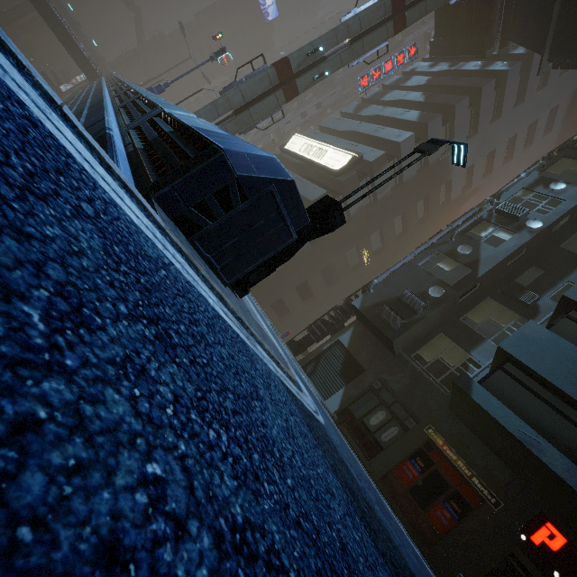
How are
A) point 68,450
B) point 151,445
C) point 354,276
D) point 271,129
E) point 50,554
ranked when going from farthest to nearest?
point 271,129 > point 354,276 > point 151,445 > point 68,450 > point 50,554

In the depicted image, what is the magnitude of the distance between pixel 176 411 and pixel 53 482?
499mm

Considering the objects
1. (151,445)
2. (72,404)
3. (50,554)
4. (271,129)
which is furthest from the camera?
(271,129)

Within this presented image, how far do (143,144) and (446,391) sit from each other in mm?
13663

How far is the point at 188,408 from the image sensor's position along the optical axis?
105 centimetres

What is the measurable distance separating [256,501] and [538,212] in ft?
62.2

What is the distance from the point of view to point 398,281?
14.6 meters

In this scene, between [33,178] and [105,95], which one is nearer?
[33,178]

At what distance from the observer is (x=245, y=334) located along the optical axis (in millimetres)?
3750

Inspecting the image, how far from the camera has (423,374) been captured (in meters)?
12.5

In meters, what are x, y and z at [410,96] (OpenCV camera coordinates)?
(12.02, -18.84, 28.38)

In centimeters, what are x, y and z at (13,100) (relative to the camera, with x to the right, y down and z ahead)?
(-136, -93, 143)

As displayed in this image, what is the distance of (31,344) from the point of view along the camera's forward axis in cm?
60

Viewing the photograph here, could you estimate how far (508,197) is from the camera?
50.9 feet

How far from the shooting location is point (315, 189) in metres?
23.9

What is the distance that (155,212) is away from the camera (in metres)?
3.21

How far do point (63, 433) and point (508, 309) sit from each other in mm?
16706

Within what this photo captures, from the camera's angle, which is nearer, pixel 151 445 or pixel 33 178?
pixel 151 445

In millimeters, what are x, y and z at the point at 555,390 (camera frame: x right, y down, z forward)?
(8013, 3067, 8648)

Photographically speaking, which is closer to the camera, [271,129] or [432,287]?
[432,287]

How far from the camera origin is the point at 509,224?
1442cm

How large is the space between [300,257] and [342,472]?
886 inches

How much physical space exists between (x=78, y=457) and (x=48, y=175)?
1.24 metres
